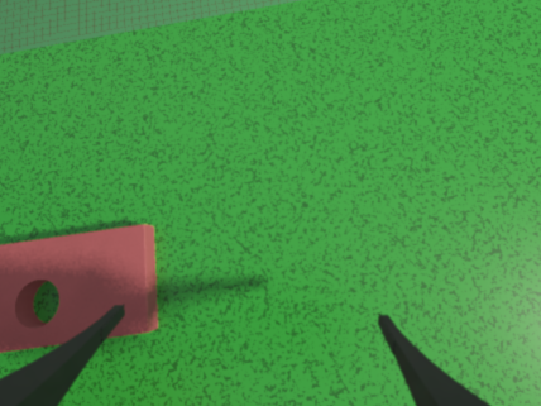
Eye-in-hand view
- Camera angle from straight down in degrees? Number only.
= 10
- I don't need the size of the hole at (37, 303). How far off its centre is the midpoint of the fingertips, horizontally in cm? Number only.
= 11.1
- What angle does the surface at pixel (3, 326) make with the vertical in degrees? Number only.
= 90
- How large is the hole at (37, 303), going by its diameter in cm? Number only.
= 2.3
